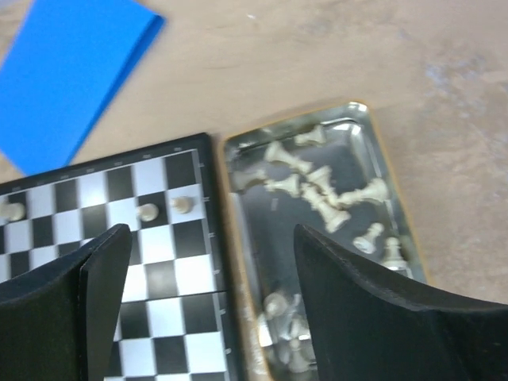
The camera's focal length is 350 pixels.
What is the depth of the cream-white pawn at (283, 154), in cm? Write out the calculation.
True span: about 4.0 cm
Opposite edges: (267, 149), (312, 164)
Apparent span = sqrt((312 - 267)^2 + (164 - 149)^2) = 47 px
Distance from the camera = focal length * true span / apparent span = 350 * 4.0 / 47 = 29.8 cm
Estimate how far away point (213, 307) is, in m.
0.291
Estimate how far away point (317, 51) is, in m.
0.311
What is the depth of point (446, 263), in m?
0.261
